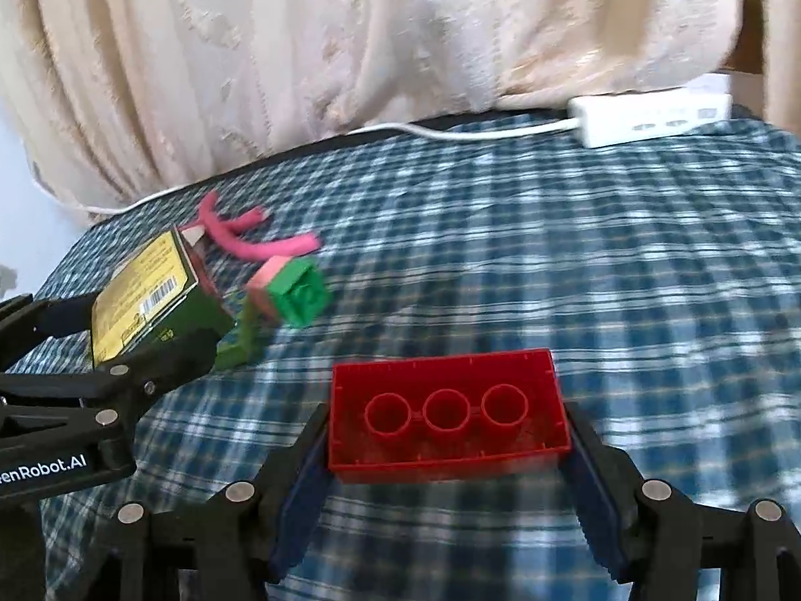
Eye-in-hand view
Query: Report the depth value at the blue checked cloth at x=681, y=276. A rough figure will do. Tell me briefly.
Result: Depth: 0.21 m.
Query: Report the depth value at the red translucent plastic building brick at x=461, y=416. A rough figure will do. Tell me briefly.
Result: Depth: 0.11 m.
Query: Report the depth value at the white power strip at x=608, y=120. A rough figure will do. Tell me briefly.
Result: Depth: 0.33 m.
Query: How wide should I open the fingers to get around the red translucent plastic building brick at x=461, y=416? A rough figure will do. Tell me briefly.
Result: Maybe 0.03 m.
